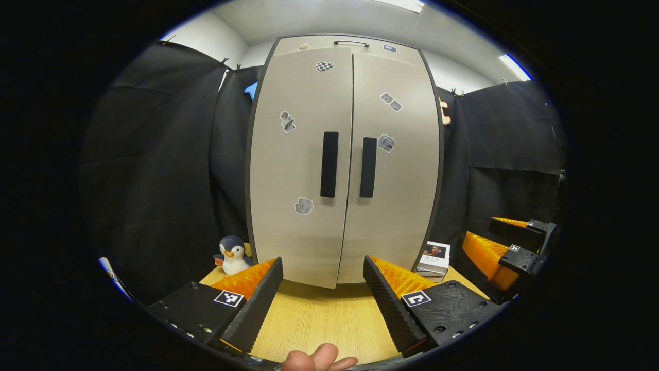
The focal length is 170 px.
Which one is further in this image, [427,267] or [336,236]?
[427,267]

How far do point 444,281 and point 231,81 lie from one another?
173.3 centimetres

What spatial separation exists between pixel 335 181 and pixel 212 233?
884 mm

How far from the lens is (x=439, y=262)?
1.592 feet

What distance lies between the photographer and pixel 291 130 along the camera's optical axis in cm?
32.8

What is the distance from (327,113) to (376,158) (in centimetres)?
15.1

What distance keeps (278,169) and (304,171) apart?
59mm

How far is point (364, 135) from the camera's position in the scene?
0.321 metres

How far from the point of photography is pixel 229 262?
47.9 centimetres

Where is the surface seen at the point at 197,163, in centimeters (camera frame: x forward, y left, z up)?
(66.4, 69.3, 15.3)

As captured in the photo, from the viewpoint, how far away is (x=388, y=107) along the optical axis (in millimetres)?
309

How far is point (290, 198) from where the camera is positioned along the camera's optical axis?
0.348m

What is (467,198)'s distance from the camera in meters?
0.910

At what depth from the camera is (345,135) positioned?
12.69 inches

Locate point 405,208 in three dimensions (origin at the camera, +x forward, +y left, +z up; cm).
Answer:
(34.5, -17.6, -5.2)

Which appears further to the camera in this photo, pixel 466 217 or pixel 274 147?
pixel 466 217

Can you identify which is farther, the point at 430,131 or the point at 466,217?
the point at 466,217

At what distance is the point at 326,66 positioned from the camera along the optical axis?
0.975 ft

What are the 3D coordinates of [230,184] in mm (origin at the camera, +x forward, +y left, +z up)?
(857, 583, 28)

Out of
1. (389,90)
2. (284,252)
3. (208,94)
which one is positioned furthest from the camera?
(208,94)

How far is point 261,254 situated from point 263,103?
0.436 meters

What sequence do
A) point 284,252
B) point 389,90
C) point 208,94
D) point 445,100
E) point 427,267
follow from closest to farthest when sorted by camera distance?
1. point 389,90
2. point 284,252
3. point 427,267
4. point 208,94
5. point 445,100

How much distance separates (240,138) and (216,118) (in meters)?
0.239
